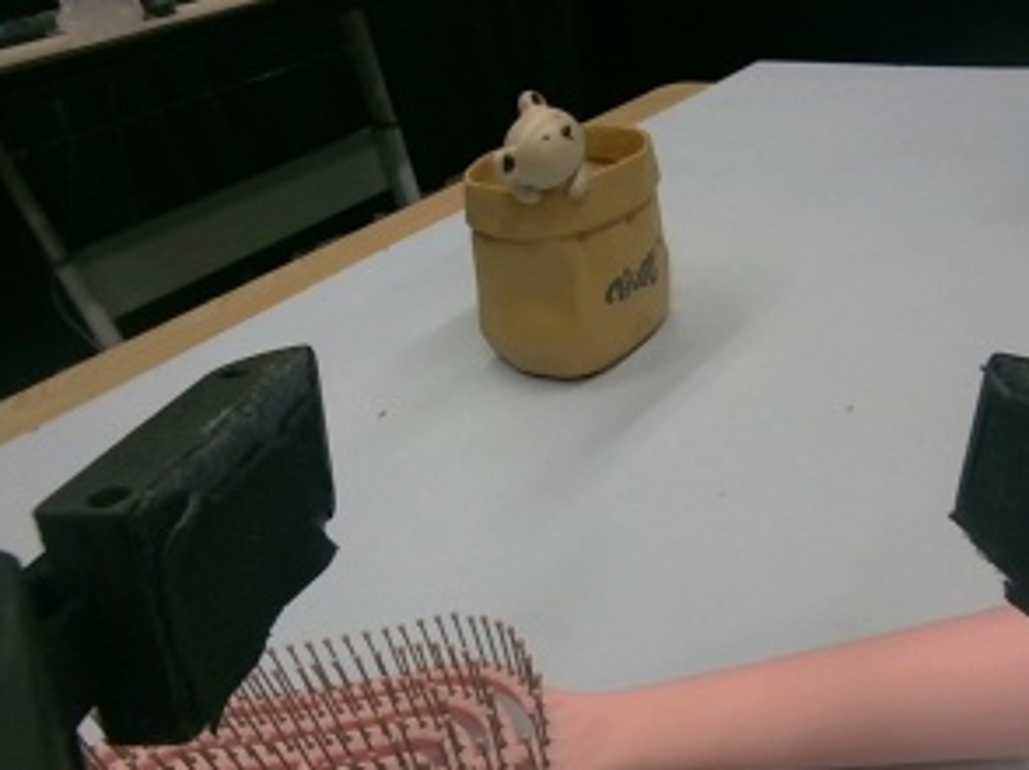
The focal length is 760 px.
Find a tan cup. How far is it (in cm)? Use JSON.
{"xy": [568, 253], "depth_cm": 27.7}
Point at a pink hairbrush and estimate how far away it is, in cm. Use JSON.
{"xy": [397, 733], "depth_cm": 17.3}
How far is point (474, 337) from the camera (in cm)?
35.2
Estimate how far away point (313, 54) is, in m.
1.643
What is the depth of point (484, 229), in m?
0.285
